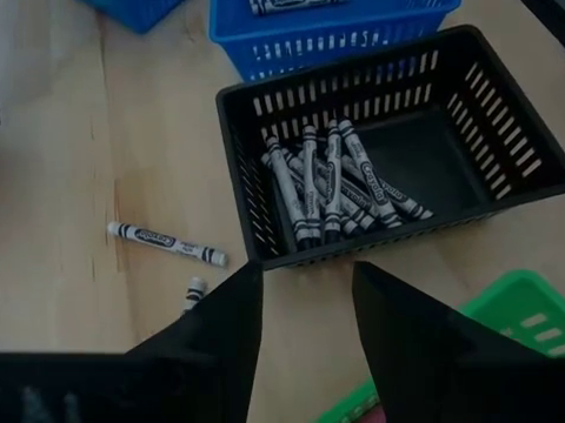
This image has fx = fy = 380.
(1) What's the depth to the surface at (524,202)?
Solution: around 17.5 centimetres
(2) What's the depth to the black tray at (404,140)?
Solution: around 25.3 centimetres
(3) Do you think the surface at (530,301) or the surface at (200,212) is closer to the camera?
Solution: the surface at (530,301)
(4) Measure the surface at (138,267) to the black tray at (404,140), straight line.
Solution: around 19.0 centimetres
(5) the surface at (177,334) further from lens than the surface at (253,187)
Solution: no
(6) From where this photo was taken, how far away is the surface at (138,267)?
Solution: around 23.8 centimetres
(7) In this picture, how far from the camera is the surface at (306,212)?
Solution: around 22.2 centimetres
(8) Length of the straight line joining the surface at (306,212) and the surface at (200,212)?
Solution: around 7.3 centimetres
